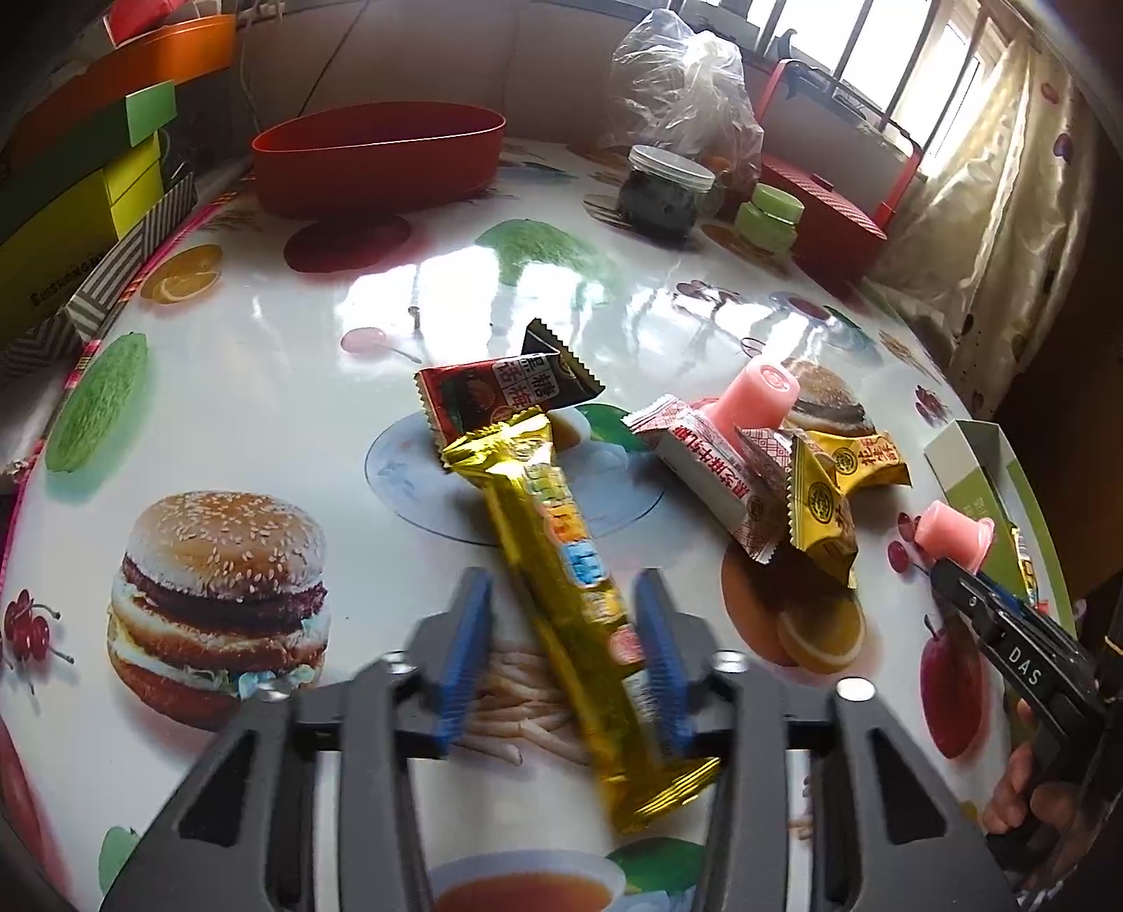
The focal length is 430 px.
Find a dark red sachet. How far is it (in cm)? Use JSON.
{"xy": [500, 388], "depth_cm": 14.9}
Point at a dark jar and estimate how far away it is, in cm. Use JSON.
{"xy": [664, 193], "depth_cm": 27.4}
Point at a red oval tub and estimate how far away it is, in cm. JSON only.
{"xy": [379, 158], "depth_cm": 20.1}
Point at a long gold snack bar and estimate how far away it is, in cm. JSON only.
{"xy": [561, 561], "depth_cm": 11.4}
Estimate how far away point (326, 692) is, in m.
0.069
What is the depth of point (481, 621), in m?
0.099
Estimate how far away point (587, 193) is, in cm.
32.1
